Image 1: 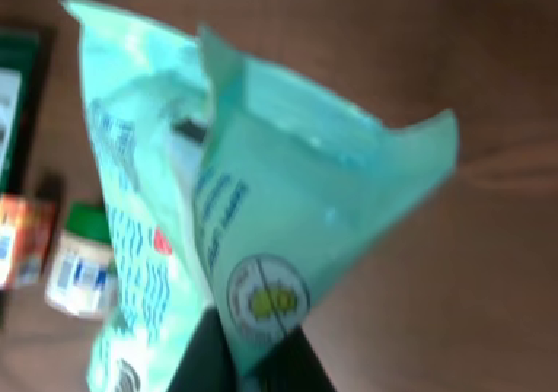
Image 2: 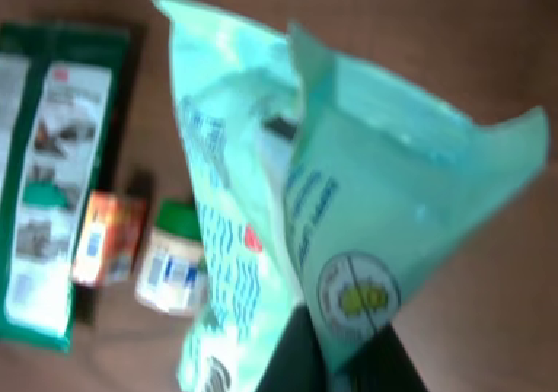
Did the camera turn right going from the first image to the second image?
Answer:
no
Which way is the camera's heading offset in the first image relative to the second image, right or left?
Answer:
right
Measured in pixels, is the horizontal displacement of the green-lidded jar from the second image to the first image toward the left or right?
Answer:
left
